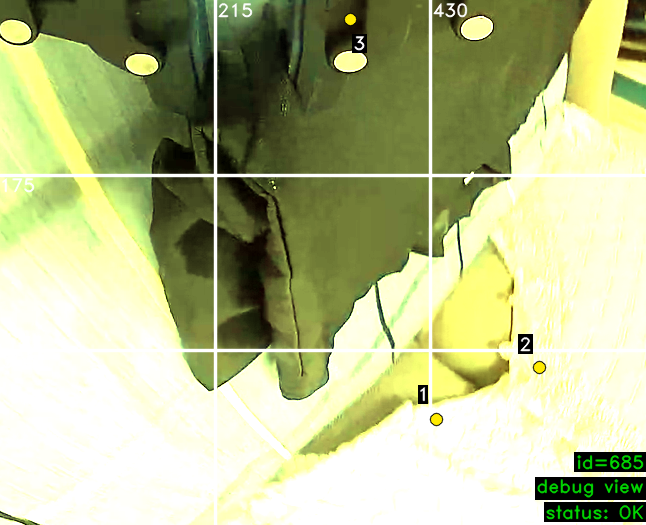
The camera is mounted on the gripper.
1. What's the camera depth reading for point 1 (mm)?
457
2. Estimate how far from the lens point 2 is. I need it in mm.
497
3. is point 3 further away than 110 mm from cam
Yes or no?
no
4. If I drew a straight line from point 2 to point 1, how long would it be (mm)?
168
